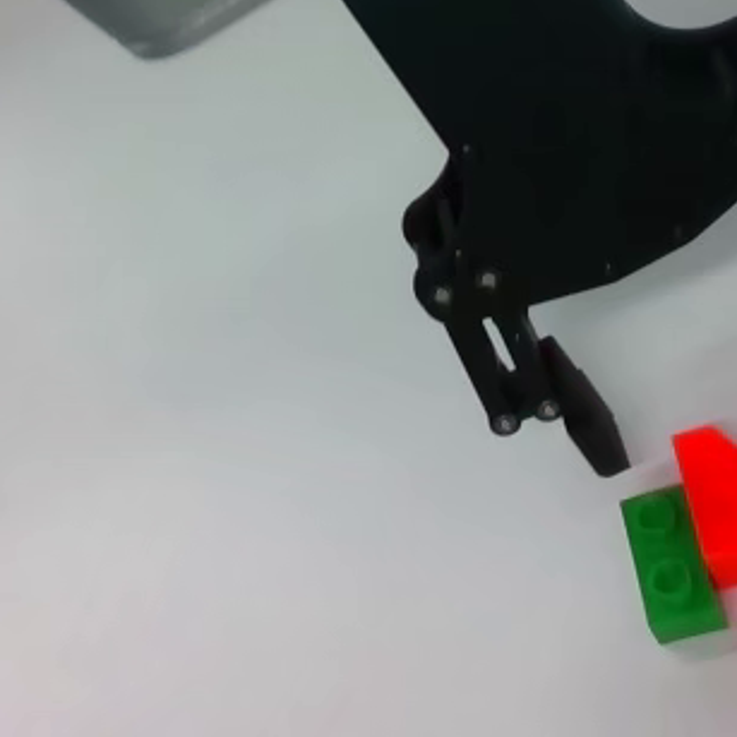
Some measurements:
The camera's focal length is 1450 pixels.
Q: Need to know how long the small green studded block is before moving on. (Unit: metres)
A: 0.031
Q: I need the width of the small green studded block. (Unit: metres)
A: 0.014
